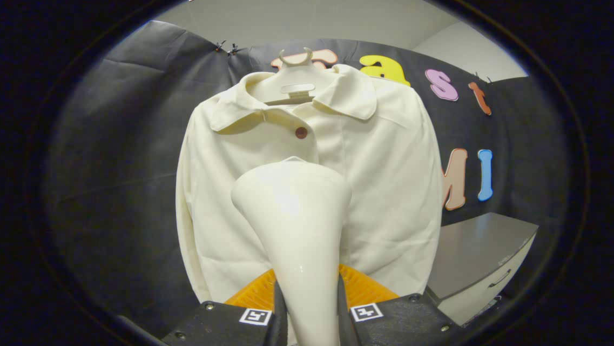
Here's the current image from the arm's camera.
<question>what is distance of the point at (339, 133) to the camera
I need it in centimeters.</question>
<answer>19.1 cm</answer>
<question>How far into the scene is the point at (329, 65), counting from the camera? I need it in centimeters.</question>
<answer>59.7 cm</answer>
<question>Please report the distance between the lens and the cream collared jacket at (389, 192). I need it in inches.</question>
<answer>7.3 in</answer>
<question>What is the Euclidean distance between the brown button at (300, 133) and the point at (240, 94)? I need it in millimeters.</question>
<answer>104 mm</answer>
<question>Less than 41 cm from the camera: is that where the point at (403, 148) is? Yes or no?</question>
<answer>yes</answer>
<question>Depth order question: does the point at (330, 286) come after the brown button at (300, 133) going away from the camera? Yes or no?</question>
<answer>no</answer>
